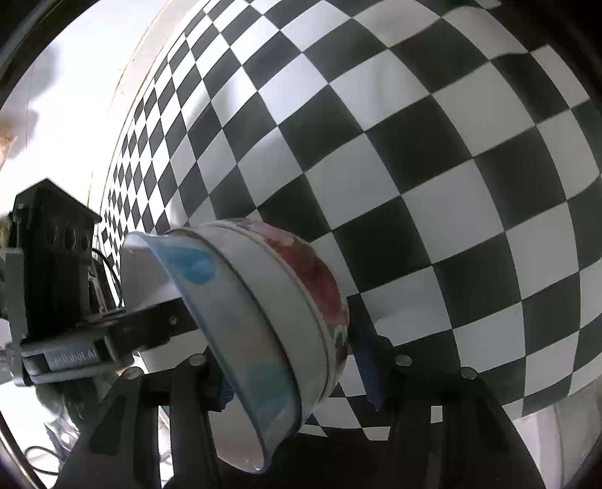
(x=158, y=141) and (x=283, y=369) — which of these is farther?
(x=158, y=141)

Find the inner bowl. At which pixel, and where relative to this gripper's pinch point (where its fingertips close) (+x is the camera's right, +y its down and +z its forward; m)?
(241,338), offset (-0.018, -0.013, -0.070)

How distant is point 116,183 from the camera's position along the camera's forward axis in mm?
348

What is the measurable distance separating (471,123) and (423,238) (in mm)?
66

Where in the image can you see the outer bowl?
(301, 286)

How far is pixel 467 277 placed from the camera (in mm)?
93

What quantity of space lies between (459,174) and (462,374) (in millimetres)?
88

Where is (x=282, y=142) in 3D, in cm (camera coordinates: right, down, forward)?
(-1.3, -6.9, 13.3)

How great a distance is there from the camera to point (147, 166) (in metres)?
0.245

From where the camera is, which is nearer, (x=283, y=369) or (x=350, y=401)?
(x=283, y=369)

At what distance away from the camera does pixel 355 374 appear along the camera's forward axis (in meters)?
0.143

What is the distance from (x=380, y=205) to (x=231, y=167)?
112 mm

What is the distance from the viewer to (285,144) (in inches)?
5.21

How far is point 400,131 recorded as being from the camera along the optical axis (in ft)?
0.315

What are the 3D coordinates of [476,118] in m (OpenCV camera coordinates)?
(0.085, -0.065, 0.074)

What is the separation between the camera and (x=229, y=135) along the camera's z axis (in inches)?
6.13

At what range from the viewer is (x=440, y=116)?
8.3 cm

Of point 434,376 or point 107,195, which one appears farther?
point 107,195

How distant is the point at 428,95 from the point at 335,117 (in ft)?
0.175
